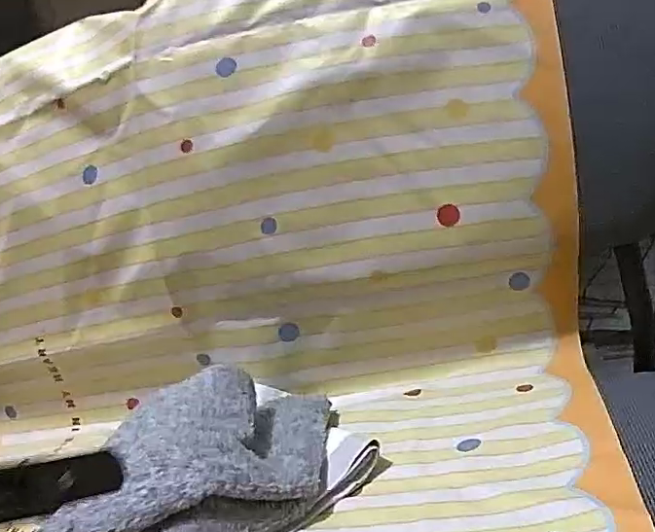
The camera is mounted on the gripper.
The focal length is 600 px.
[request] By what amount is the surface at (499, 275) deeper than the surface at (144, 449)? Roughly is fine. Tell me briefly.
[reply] About 0.10 meters.
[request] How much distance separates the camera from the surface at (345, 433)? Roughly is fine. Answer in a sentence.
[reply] I'd say 0.38 meters.
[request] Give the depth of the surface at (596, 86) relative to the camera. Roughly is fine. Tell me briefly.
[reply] Approximately 0.37 meters.
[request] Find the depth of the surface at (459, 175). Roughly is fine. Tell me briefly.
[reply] 0.40 meters.
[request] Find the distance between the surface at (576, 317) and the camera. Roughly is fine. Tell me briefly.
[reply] 0.42 meters.
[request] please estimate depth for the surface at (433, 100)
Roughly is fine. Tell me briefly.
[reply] 0.39 meters, roughly.
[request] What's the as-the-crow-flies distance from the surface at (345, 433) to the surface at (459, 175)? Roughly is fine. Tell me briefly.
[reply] Somewhere around 0.19 meters.
